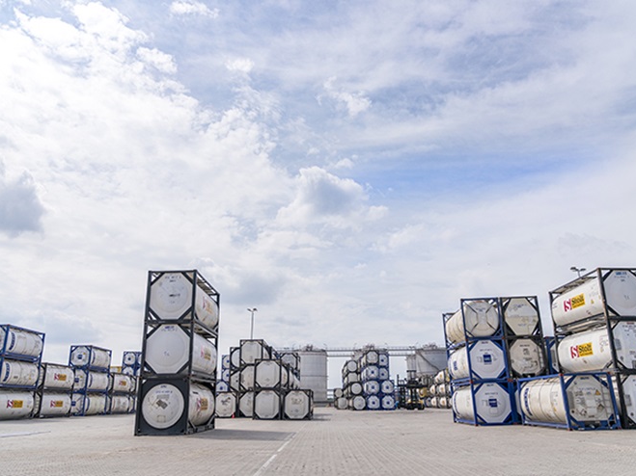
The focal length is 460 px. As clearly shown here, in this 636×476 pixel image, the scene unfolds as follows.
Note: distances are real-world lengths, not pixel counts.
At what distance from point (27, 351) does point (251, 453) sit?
26954mm

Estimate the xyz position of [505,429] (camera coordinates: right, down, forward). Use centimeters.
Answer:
(763, 782, 1878)

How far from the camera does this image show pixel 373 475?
27.6 ft

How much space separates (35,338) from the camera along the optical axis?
32.7 metres

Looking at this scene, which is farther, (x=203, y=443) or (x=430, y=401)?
(x=430, y=401)

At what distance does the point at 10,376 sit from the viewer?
29900 millimetres

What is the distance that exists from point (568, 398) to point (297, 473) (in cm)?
1305

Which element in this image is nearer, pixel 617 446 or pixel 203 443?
pixel 617 446

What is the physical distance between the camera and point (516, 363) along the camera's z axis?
72.8ft

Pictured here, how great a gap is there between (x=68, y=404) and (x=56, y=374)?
10.5ft

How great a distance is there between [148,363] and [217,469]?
36.4 feet

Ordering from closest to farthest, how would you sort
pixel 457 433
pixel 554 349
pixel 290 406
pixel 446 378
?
1. pixel 457 433
2. pixel 554 349
3. pixel 290 406
4. pixel 446 378

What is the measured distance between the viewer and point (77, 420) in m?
30.9

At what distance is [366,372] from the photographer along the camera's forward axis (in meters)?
54.5

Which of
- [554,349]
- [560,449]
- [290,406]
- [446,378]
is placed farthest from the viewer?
[446,378]

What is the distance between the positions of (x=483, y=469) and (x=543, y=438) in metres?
6.95

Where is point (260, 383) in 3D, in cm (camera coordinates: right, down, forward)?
(-395, 994, 3162)

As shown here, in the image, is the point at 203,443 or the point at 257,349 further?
the point at 257,349

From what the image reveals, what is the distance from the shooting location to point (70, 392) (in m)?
37.4

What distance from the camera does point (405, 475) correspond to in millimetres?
8357

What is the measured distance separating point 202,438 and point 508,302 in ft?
51.0

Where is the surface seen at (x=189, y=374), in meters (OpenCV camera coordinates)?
(-5.13, 5.48, 18.56)

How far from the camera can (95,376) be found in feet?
132
